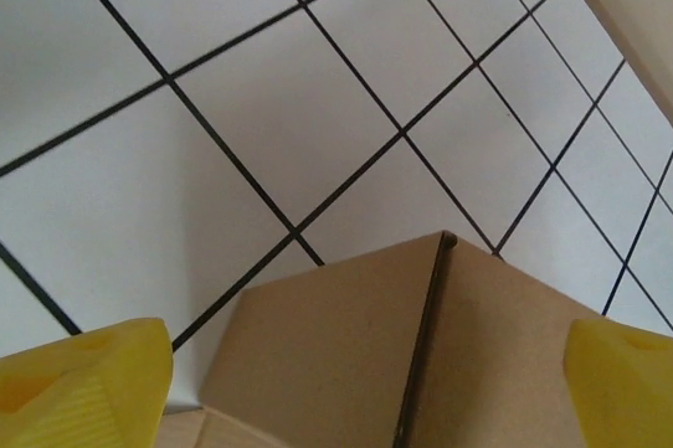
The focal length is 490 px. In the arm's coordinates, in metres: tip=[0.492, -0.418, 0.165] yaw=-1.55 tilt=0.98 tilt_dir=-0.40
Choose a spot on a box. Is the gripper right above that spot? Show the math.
Box: pixel (417, 349)
Spot straight below the gripper: (186, 356)
Error right in the picture ≈ 0.022 m
Error up in the picture ≈ 0.000 m
Picture right, in the arm's axes = (cos(yaw), sin(yaw)) = (cos(-1.55), sin(-1.55)) = (0.021, -1.000)
Picture up, in the arm's axes = (-sin(yaw), cos(yaw)) = (1.000, 0.021)
Move = error right * picture right + error up * picture up = 0.022 * (0.021, -1.000) + 0.000 * (1.000, 0.021) = (0.000, -0.022) m
Goal = tip + move = (0.492, -0.418) + (0.000, -0.022) = (0.492, -0.440) m
Length of the move = sqrt(0.000^2 + (-0.022)^2) = 0.022 m
Lined up (within 0.02 m)? 0.022 >= 0.02, so no
